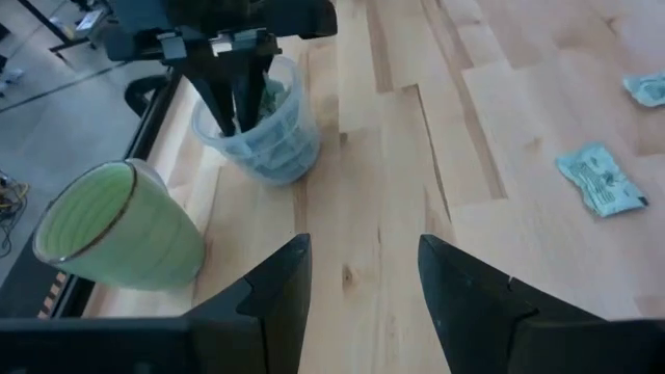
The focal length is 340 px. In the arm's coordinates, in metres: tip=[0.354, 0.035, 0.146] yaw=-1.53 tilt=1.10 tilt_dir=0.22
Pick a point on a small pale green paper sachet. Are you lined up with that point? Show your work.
Small pale green paper sachet: pixel (613, 196)
Spot straight below the gripper: (427, 360)
Error right in the picture ≈ 0.139 m
Error up in the picture ≈ 0.083 m
Picture right, in the arm's axes = (cos(yaw), sin(yaw)) = (cos(-1.53), sin(-1.53)) = (0.041, -0.999)
Picture up, in the arm's axes = (-sin(yaw), cos(yaw)) = (0.999, 0.041)
Move = error right × picture right + error up × picture up = 0.139 × (0.041, -0.999) + 0.083 × (0.999, 0.041) = (0.089, -0.135) m
New position = tip + move = (0.354, 0.035) + (0.089, -0.135) = (0.443, -0.100) m
Distance to move = √(0.089² + (-0.135)²) = 0.162 m
Lined up (within 0.02 m)? 0.162 ≥ 0.02, so no
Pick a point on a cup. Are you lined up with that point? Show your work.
Cup: pixel (118, 237)
Spot straight below the gripper: (427, 360)
Error right in the picture ≈ -0.183 m
Error up in the picture ≈ 0.070 m
Picture right, in the arm's axes = (cos(yaw), sin(yaw)) = (cos(-1.53), sin(-1.53)) = (0.041, -0.999)
Picture up, in the arm's axes = (-sin(yaw), cos(yaw)) = (0.999, 0.041)
Move = error right × picture right + error up × picture up = -0.183 × (0.041, -0.999) + 0.070 × (0.999, 0.041) = (0.062, 0.186) m
New position = tip + move = (0.354, 0.035) + (0.062, 0.186) = (0.416, 0.221) m
Distance to move = √(0.062² + 0.186²) = 0.196 m
Lined up (within 0.02 m)? 0.196 ≥ 0.02, so no
